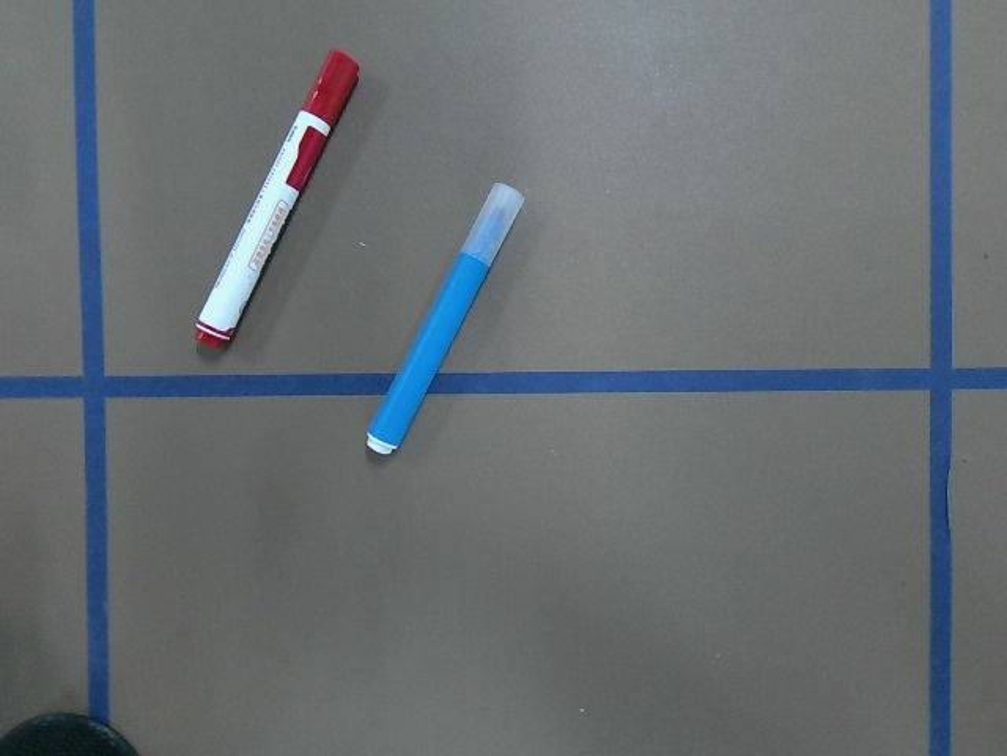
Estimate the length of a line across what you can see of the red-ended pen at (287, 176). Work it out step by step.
Physical size: about 14.4 cm
Opposite edges: (206, 344), (347, 55)
Apparent size = sqrt((347 - 206)^2 + (344 - 55)^2) = 322 px
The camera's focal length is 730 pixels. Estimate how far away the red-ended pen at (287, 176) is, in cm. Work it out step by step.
Depth = focal length * physical size / apparent size = 730 * 14.4 / 322 = 32.6 cm
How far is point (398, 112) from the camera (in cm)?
33.6
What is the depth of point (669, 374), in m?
0.337
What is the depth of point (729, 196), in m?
0.336
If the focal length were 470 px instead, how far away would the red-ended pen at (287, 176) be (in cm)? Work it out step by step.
Depth = focal length * physical size / apparent size = 470 * 14.4 / 322 = 21.0 cm
